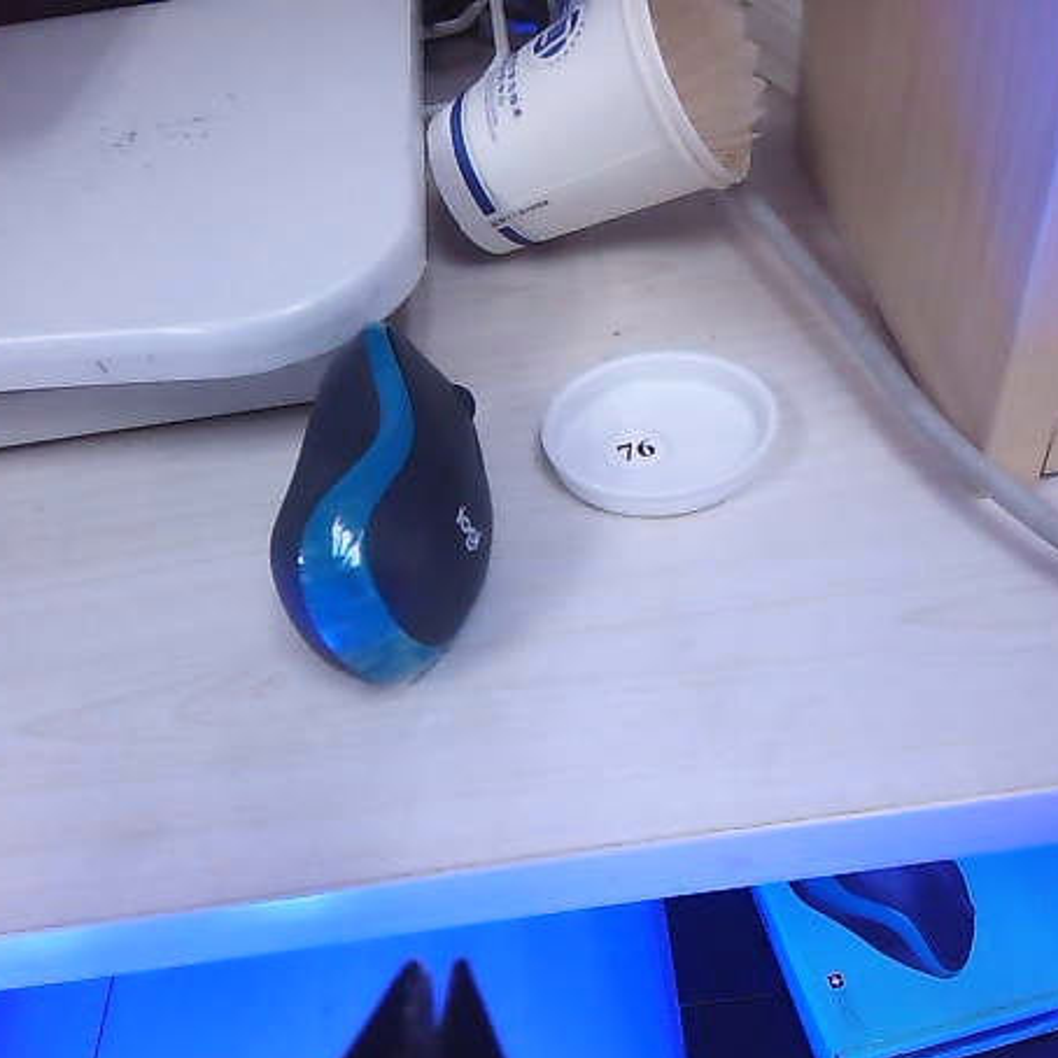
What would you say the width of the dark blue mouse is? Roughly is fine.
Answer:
5 cm
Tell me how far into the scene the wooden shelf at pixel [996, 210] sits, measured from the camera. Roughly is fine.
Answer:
24 cm
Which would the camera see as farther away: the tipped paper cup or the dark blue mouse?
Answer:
The tipped paper cup
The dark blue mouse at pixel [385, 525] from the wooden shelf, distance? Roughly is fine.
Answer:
15 cm
